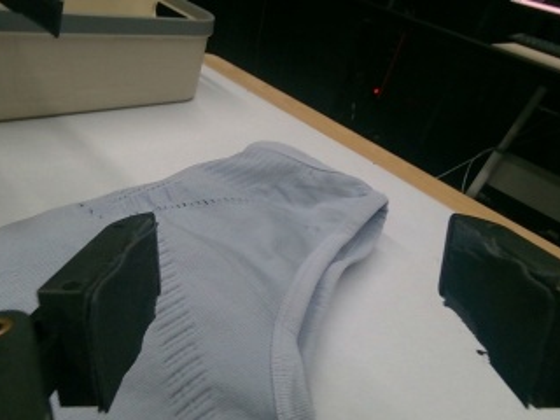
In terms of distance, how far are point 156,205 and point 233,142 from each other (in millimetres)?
182

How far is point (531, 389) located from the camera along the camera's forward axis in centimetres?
6.9

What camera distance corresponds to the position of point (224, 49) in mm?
1493

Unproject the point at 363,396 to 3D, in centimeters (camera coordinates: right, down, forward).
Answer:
(4.2, 9.5, 19.4)

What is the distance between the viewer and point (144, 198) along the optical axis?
20.9 cm

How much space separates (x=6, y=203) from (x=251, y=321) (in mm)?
182

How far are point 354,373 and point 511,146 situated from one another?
1.584 metres

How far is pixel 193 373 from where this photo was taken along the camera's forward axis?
145mm

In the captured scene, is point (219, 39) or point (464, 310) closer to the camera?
point (464, 310)

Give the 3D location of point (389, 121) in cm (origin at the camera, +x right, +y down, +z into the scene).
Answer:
(52.9, -43.0, 186.6)

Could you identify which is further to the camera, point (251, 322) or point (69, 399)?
point (251, 322)

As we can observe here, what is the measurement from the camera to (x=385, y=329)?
0.764ft

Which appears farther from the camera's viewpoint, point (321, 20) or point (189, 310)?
point (321, 20)

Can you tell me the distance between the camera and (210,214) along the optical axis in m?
0.215

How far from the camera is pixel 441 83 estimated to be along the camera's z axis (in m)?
1.506

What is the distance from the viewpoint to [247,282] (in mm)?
182

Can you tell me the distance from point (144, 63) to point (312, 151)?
0.616 feet

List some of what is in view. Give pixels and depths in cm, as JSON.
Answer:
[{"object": "cloth", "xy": [231, 230], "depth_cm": 21.1}, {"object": "bin", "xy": [74, 60], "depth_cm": 31.1}]
